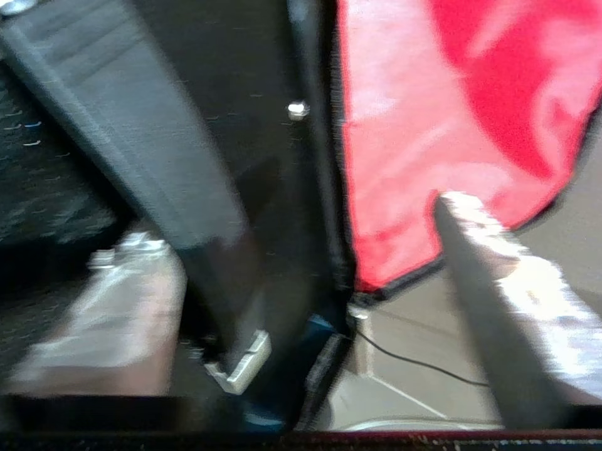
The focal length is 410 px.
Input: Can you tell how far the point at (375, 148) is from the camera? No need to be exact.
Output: About 7 inches.
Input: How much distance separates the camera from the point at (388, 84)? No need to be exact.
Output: It's 7 inches away.
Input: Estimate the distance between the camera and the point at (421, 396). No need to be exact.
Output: Estimated at 28 inches.
